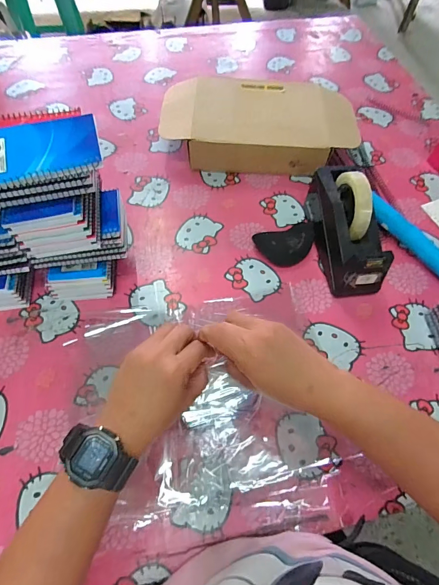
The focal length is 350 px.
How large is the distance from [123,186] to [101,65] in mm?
445

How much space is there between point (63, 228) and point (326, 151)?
0.48 m

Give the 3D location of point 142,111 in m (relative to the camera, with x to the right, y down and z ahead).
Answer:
(-0.176, -0.414, 0.798)

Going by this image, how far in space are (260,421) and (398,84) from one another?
90.7cm

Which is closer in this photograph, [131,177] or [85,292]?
[85,292]

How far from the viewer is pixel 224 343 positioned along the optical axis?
30.1 centimetres

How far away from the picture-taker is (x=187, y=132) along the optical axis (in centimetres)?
64.4

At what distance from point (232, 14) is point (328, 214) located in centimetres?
196.1

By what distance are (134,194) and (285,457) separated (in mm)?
519

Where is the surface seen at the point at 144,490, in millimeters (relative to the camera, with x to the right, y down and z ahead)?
(-91, 242, 421)

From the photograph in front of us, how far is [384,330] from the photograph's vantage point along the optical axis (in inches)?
20.95

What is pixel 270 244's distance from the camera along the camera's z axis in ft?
1.92

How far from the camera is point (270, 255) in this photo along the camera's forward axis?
590 mm

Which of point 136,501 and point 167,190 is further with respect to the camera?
point 167,190

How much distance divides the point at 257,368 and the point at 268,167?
500 millimetres

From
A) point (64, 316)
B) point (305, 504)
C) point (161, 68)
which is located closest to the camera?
point (305, 504)

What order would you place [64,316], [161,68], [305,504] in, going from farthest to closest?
1. [161,68]
2. [64,316]
3. [305,504]

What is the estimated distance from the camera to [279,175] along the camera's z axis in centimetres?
70.0

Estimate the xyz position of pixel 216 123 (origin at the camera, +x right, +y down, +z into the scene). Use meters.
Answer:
(-0.006, -0.319, 0.658)

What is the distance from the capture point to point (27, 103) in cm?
80.5

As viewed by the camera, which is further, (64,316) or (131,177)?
(131,177)

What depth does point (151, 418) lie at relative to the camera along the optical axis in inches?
11.30

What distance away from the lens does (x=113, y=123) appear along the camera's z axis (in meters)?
0.77
